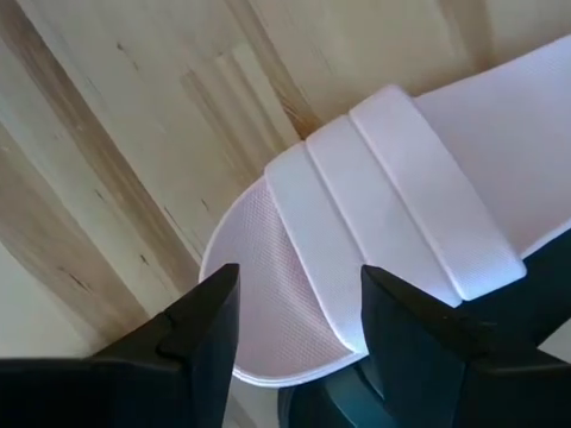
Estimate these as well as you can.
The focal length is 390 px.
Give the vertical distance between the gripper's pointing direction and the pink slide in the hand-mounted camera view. up by 1.1cm
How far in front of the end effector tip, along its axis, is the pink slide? roughly 4.1cm
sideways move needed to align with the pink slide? right by 4.2cm
